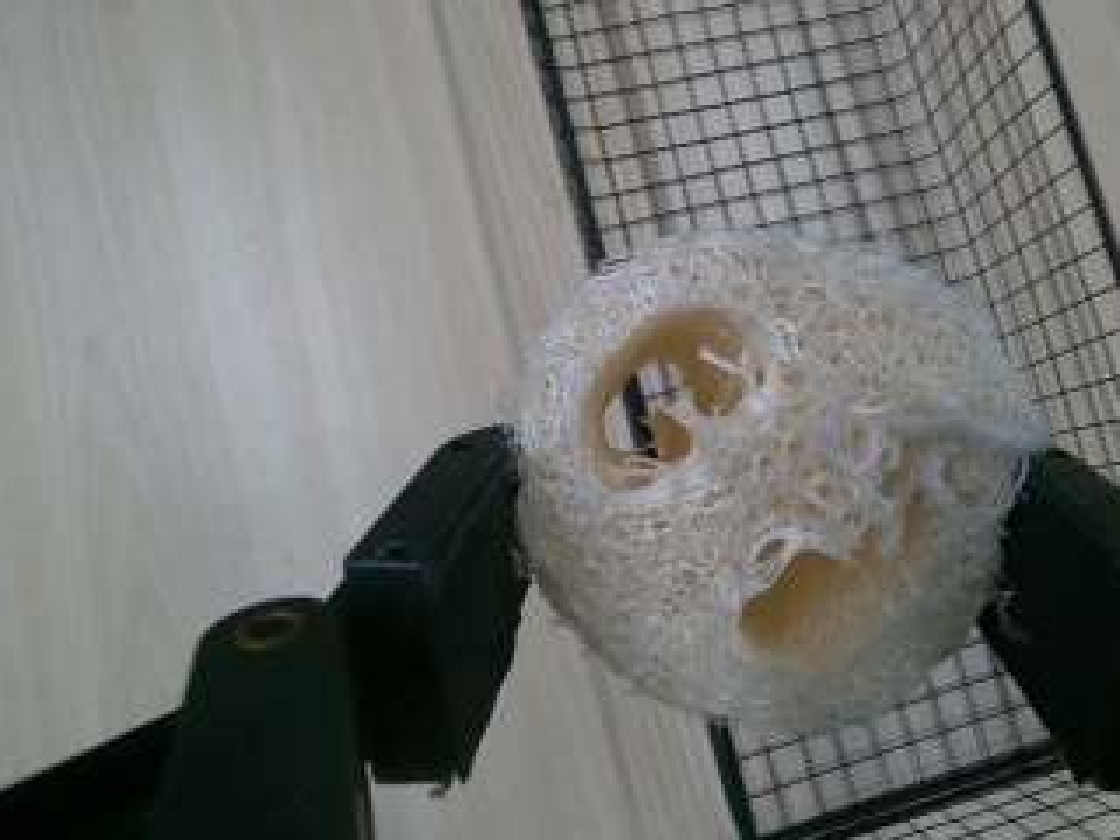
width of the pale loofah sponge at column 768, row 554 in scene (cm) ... 5.5
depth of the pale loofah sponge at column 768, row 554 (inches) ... 3.1
